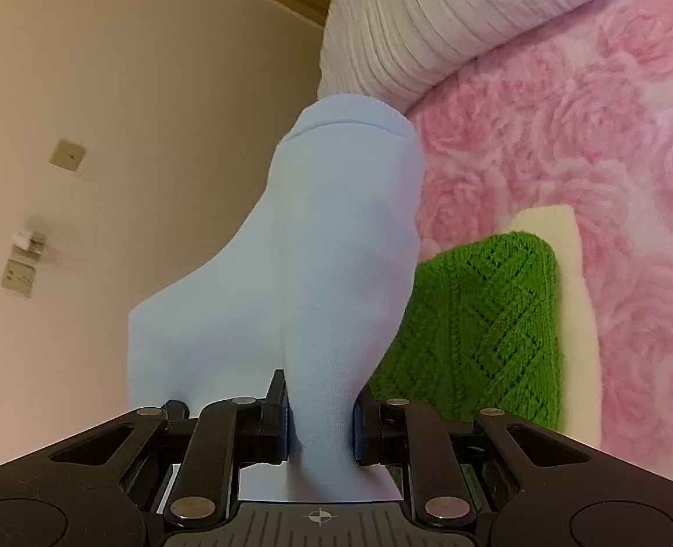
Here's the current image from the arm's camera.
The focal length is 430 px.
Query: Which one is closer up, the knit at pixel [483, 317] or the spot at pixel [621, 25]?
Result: It's the knit at pixel [483, 317].
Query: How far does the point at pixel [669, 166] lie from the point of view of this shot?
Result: The depth is 27.6 cm.
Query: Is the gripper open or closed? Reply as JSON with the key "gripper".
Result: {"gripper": "closed"}
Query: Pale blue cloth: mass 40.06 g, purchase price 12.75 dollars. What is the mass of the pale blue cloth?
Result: 40.06 g
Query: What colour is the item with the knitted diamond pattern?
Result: green
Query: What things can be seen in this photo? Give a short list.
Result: gripper, pale blue cloth, green knitted item, cream cloth, pink rose-patterned bedding, white ribbed item, wall with outlets or switches
